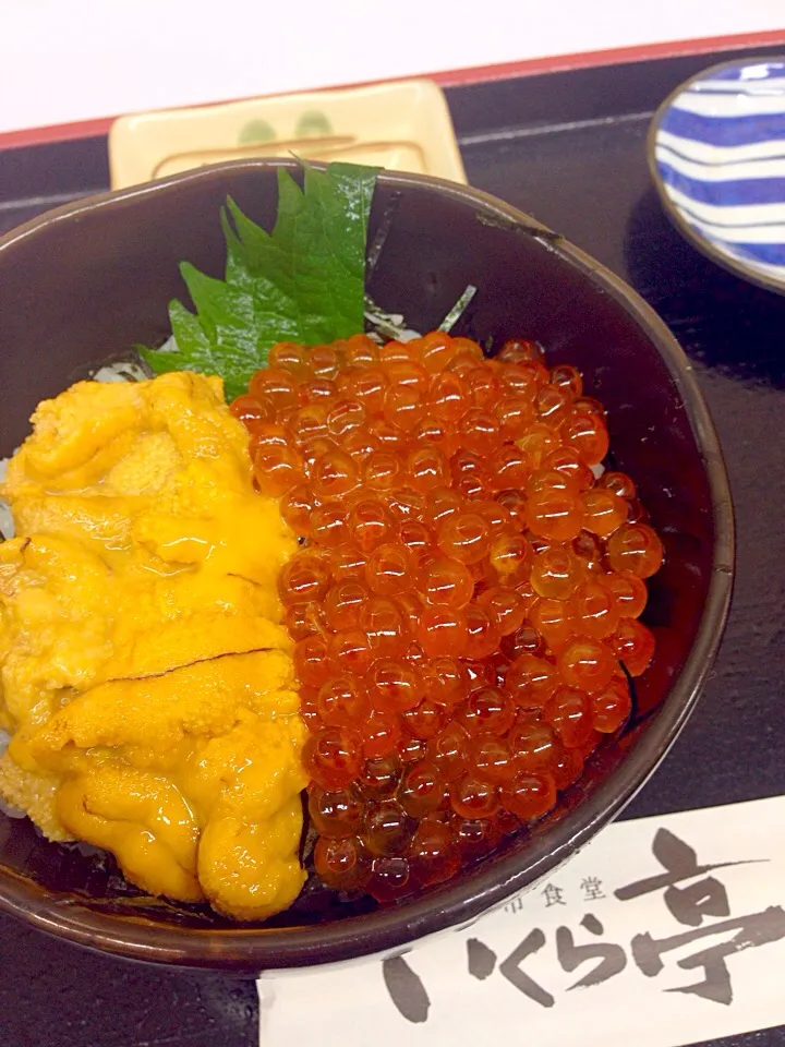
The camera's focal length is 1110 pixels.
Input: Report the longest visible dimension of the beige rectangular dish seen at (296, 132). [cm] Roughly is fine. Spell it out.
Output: nine centimetres
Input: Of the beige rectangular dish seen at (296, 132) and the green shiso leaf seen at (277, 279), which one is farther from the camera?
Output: the beige rectangular dish
